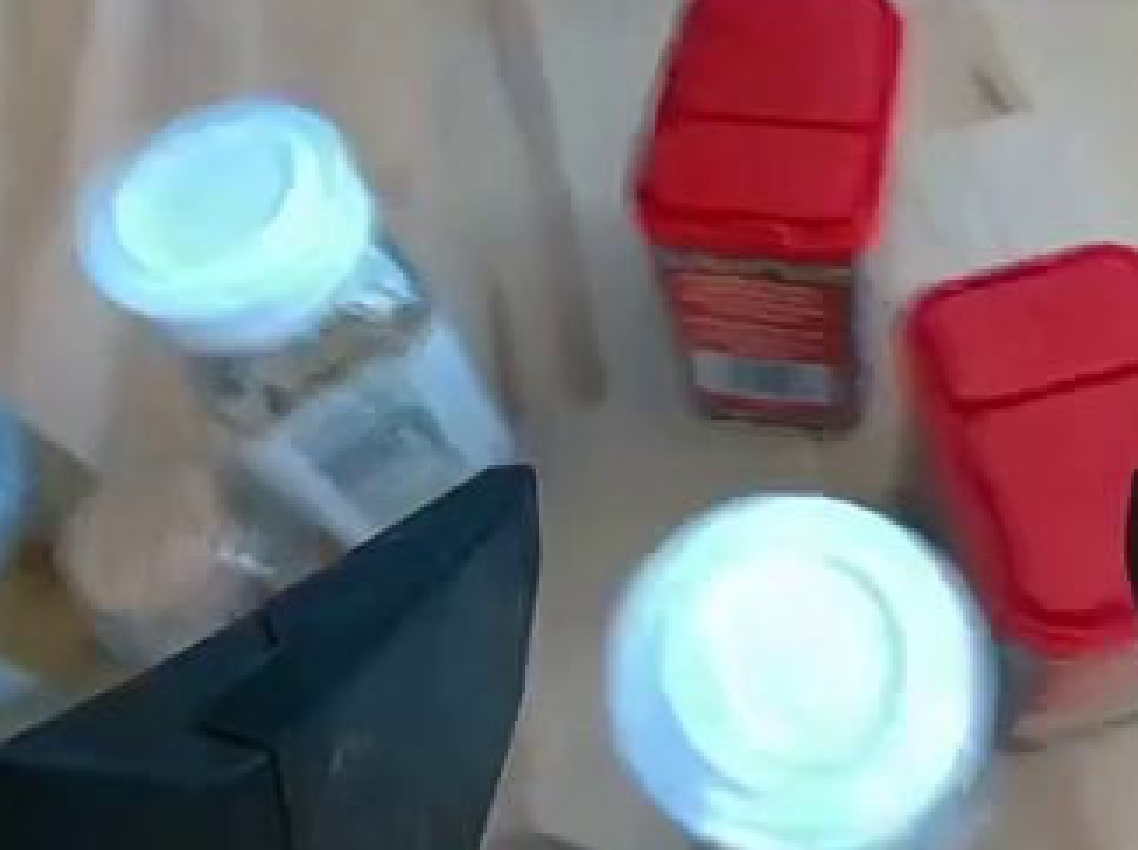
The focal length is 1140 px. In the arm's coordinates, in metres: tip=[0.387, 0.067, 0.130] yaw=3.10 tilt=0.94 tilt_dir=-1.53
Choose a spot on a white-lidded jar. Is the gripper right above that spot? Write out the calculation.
White-lidded jar: pixel (796, 648)
Spot straight below the gripper: (853, 627)
Error right in the image ≈ -0.007 m
Error up in the image ≈ -0.002 m
Image right, in the arm's axes = (cos(yaw), sin(yaw)) = (cos(3.10), sin(3.10)) = (-0.999, 0.042)
Image up, in the arm's axes = (-sin(yaw), cos(yaw)) = (-0.042, -0.999)
Move = error right * image right + error up * image up = -0.007 * (-0.999, 0.042) + (-0.002) * (-0.042, -0.999) = (0.007, 0.002) m
Goal = tip + move = (0.387, 0.067) + (0.007, 0.002) = (0.394, 0.069) m
Distance to move = sqrt(0.007^2 + 0.002^2) = 0.007 m
Lined up (within 0.02 m)? 0.007 < 0.02, so yes
